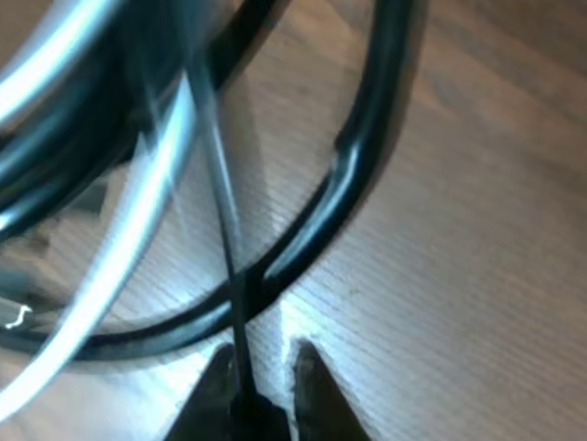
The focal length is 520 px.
The distance between the lens and the surface at 523,396 is 20.6 cm.
Going straight from the surface at 370,267 to the surface at 497,94 covers 8.2 cm.
Between the surface at 523,396 and the surface at 197,243, the distance is 14.7 cm.
The surface at 484,28 has a depth from the camera of 19.9 cm.
The actual distance between the surface at 586,354 and the surface at 570,118 is close to 8.6 cm.
In camera coordinates, the surface at 197,243 has a depth of 23.8 cm.
The depth of the surface at 497,94 is 20.0 cm.
